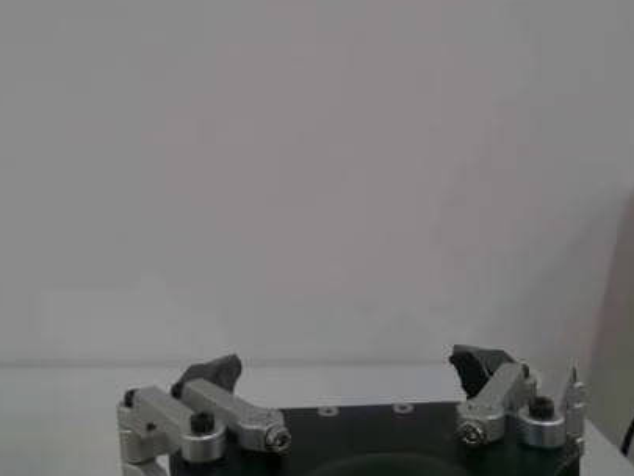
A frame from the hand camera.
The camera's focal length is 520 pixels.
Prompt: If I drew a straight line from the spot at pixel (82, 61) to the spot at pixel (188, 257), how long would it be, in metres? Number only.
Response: 0.233

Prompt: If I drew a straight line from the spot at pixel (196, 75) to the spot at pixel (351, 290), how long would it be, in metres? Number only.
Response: 0.290

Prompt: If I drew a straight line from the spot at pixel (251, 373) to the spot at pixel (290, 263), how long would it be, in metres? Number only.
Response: 0.134

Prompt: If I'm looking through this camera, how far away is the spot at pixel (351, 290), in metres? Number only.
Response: 0.600

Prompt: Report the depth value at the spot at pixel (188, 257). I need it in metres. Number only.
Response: 0.584

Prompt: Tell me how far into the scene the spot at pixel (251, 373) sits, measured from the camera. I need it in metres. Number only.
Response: 0.594

